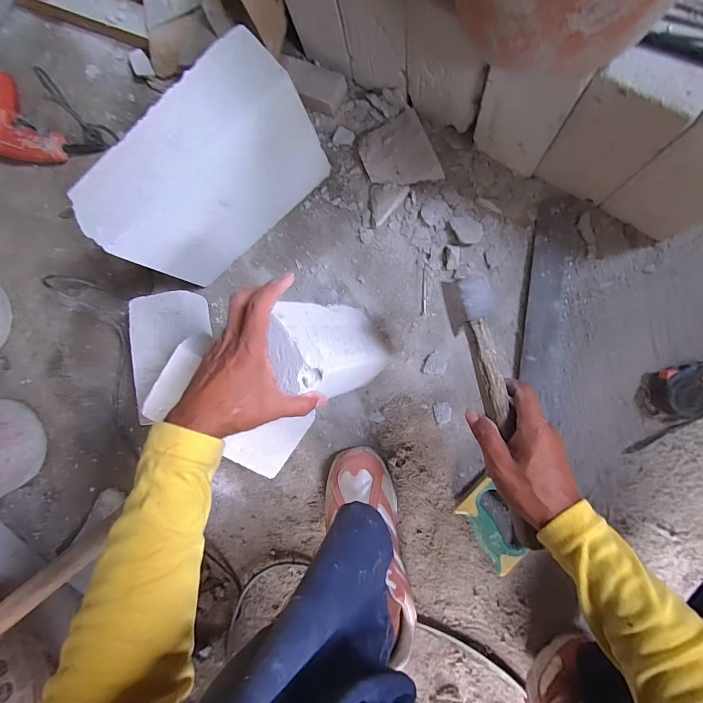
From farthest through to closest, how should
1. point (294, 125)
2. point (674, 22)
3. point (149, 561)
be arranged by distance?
point (294, 125)
point (674, 22)
point (149, 561)

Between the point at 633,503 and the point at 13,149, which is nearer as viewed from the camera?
the point at 633,503

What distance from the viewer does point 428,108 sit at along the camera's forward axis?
1.743 ft

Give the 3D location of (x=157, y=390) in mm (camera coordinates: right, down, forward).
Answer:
(-240, 48, 452)

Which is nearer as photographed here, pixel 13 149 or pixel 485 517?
pixel 485 517

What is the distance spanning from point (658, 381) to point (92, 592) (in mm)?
678

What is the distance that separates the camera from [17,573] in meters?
0.651

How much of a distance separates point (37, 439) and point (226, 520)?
1.238 ft

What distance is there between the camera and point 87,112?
66.4cm

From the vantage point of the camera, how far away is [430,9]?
388 mm

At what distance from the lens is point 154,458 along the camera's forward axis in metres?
0.314

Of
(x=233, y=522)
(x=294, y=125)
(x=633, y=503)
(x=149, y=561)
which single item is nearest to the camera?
(x=149, y=561)

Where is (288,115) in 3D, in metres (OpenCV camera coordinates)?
(-0.077, -0.288, 0.446)

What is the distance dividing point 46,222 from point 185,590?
711 millimetres

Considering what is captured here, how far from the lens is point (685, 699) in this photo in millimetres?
253

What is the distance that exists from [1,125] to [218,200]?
0.530 meters

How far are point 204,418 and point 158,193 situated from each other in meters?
0.300

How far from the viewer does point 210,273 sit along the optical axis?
0.603 m

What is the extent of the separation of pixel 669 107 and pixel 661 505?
1.612 feet

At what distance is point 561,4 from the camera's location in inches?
10.32

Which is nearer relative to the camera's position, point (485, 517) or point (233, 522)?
point (485, 517)

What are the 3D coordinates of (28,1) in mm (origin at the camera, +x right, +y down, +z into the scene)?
(-595, -644, 673)

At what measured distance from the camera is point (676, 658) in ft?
0.861
